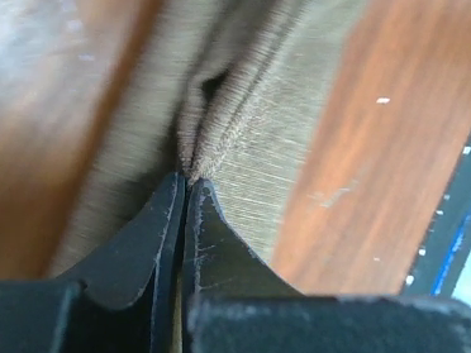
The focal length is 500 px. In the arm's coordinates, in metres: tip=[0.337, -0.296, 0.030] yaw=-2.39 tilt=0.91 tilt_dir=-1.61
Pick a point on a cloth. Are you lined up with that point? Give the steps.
Cloth: pixel (226, 94)
Spot straight below the gripper: (156, 171)
Offset right in the picture ≈ 0.014 m
Offset up in the picture ≈ 0.027 m
Picture right, in the arm's axes = (cos(yaw), sin(yaw)) = (cos(-2.39), sin(-2.39)) = (-0.731, -0.683)
Picture up, in the arm's axes = (-sin(yaw), cos(yaw)) = (0.683, -0.731)
Move = offset right × picture right + offset up × picture up = 0.014 × (-0.731, -0.683) + 0.027 × (0.683, -0.731) = (0.008, -0.029) m
Goal = tip + move = (0.337, -0.296) + (0.008, -0.029) = (0.345, -0.325) m
Length of the move = √(0.008² + (-0.029)²) = 0.030 m
Lined up (within 0.02 m)? 0.030 ≥ 0.02, so no
